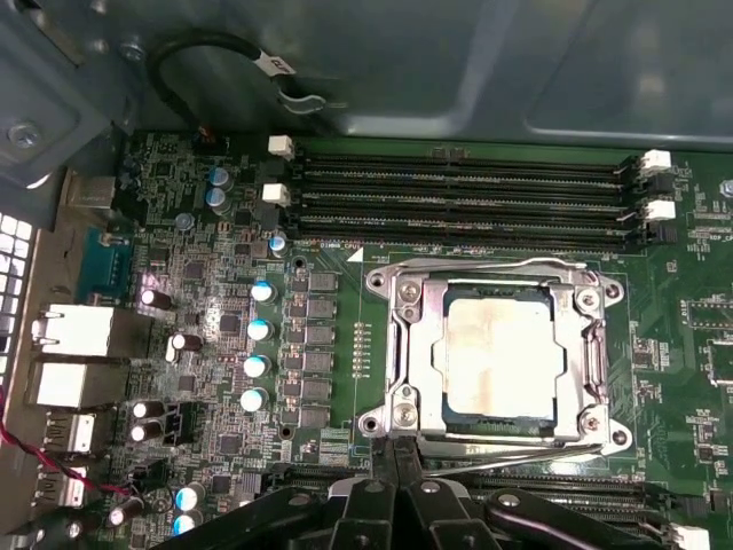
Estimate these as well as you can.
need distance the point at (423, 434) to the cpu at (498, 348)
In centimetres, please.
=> About 4.3 centimetres.
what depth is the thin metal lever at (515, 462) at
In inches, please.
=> About 6.6 inches.
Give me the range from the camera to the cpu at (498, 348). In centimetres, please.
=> About 17.0 centimetres.
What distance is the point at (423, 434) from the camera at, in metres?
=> About 0.168 metres.
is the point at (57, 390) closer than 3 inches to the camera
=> No.
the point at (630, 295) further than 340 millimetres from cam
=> No.
